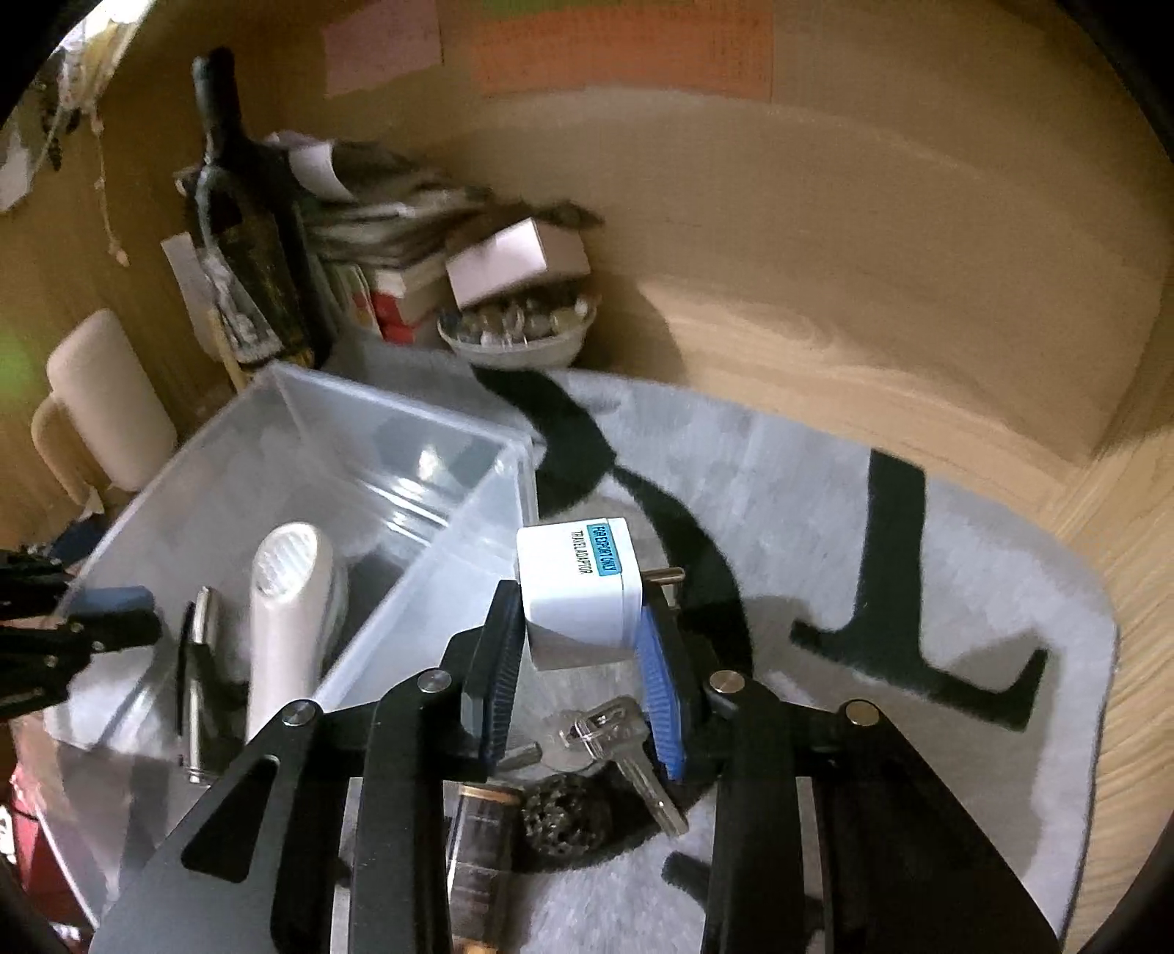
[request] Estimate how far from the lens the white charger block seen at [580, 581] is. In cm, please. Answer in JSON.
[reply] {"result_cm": 10.9}
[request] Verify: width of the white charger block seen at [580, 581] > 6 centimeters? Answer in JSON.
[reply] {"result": false}
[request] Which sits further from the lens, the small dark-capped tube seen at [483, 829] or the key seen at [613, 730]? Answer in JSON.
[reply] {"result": "key"}
